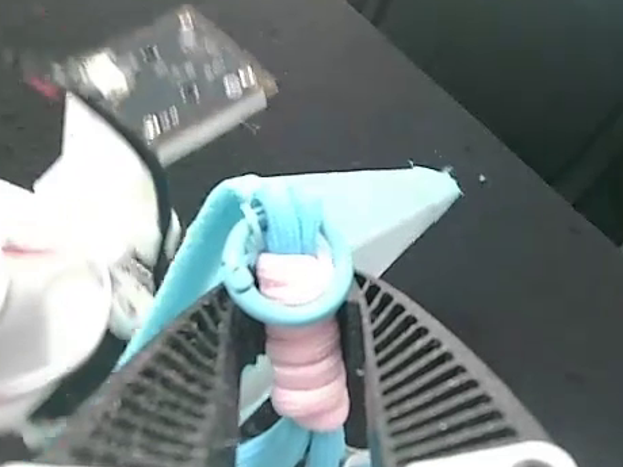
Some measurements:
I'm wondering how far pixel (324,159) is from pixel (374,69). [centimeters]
about 12.5cm
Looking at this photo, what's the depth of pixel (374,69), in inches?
about 19.9in
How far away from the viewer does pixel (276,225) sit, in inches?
about 4.7in
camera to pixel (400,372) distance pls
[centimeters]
about 9.8cm
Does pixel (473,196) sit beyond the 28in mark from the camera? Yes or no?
no
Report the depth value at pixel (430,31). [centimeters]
about 73.1cm
